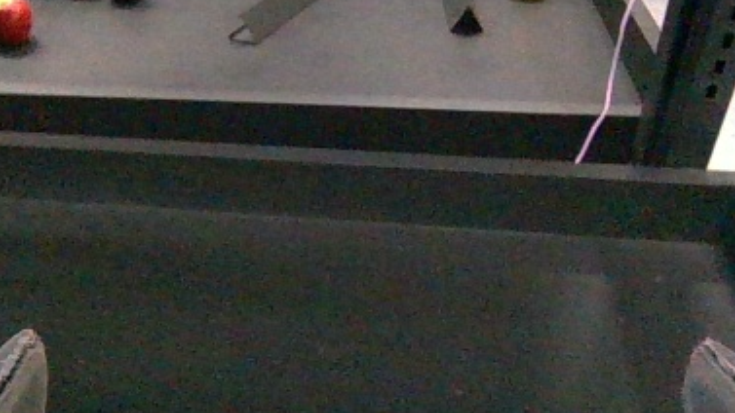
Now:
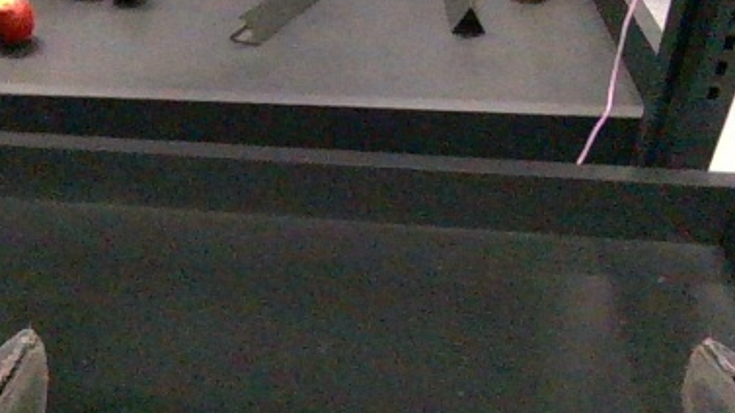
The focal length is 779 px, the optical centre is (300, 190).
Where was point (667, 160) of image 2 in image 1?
[666, 159]
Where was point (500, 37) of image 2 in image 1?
[498, 36]
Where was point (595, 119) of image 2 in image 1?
[593, 118]
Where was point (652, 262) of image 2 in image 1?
[650, 260]
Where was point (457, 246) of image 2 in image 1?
[455, 245]
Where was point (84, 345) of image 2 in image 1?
[82, 345]
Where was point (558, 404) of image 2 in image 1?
[556, 403]
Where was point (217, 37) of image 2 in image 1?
[215, 37]
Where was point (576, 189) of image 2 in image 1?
[574, 188]
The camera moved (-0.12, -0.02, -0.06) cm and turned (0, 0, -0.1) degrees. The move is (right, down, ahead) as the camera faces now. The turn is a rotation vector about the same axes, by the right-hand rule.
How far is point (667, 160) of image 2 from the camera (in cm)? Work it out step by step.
Match in image 1: (666, 159)
Lens distortion: small
Without the rotation = (666, 159) rotated by (0, 0, 0.1) degrees = (666, 160)
Disparity in x = 666 - 667 = -1 px, too small to triangulate
Depth by eye ≈ 77.1 cm
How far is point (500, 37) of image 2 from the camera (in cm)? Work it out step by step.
Match in image 1: (498, 36)
Lens distortion: small
Without the rotation = (498, 36) rotated by (0, 0, 0.1) degrees = (498, 36)
Disparity in x = 498 - 500 = -2 px, too small to triangulate
Depth by eye ≈ 116.0 cm
